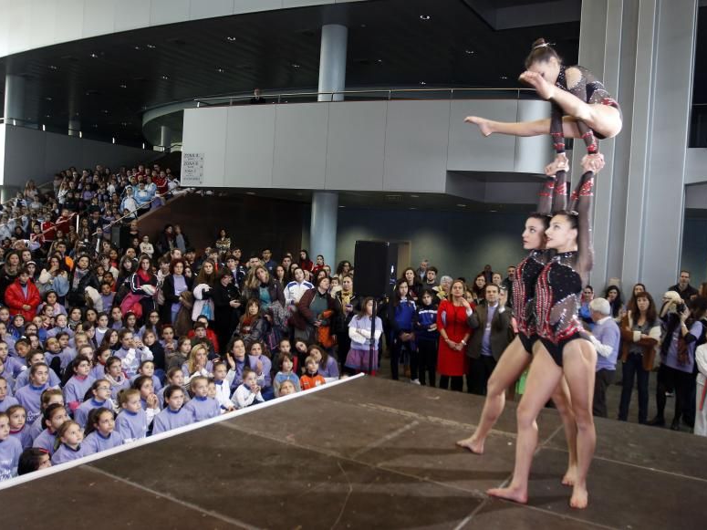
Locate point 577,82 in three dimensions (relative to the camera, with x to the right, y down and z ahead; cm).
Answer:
(106, -86, 310)

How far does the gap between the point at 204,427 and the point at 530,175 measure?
31.8 ft

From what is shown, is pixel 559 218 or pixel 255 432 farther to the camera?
pixel 255 432

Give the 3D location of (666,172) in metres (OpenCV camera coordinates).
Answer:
(4.64, -1.37, 9.75)

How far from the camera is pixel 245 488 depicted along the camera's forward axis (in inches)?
116

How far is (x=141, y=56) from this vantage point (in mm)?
16287

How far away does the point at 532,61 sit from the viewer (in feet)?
10.0

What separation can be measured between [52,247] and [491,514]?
425 inches

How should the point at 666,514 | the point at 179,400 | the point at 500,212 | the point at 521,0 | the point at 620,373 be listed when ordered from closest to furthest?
the point at 666,514 → the point at 179,400 → the point at 620,373 → the point at 521,0 → the point at 500,212

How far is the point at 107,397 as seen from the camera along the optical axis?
526 cm

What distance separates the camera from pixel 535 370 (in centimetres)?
300

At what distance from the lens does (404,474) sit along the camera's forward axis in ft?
10.4

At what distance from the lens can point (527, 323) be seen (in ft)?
10.1

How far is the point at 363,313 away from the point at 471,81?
11.8m

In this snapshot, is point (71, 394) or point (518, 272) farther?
point (71, 394)

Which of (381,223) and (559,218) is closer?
(559,218)

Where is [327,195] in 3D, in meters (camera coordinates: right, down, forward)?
(-0.53, -1.39, 12.97)

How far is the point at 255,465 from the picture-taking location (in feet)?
10.5

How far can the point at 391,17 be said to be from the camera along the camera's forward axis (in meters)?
12.3

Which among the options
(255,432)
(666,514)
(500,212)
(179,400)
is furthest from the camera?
(500,212)

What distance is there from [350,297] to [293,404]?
470 centimetres

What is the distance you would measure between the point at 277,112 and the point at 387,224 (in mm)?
6315

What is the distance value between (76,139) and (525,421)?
21.0 metres
